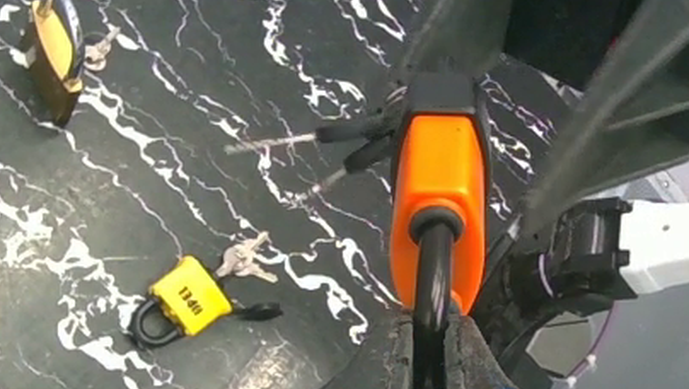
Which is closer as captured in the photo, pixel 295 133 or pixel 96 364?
pixel 96 364

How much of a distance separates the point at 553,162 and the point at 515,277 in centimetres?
48.8

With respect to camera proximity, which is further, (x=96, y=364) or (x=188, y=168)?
(x=188, y=168)

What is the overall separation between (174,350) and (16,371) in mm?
99

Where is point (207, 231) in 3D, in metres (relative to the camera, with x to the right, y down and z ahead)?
(-0.101, 0.028, 0.573)

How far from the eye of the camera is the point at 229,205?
1.934 feet

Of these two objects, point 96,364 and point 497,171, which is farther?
point 497,171

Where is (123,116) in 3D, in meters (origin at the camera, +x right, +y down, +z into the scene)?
(-0.160, -0.056, 0.574)

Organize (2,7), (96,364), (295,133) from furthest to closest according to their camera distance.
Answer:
1. (295,133)
2. (2,7)
3. (96,364)

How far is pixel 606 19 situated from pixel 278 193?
0.400m

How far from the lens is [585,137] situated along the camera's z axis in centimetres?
20.1

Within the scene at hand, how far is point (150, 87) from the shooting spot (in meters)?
0.591

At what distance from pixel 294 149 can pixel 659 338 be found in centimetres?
45.7

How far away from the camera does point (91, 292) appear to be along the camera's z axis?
0.521m

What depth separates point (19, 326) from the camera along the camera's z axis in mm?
495

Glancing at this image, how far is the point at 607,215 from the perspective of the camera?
588mm

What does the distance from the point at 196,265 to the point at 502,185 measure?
1.100 ft

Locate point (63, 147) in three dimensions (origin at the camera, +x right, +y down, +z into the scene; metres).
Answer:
(-0.193, -0.032, 0.546)

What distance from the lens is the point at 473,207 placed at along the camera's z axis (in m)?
0.147

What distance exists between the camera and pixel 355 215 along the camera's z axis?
2.098ft

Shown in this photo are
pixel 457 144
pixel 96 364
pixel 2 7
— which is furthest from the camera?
pixel 2 7

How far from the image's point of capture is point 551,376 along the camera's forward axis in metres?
0.684
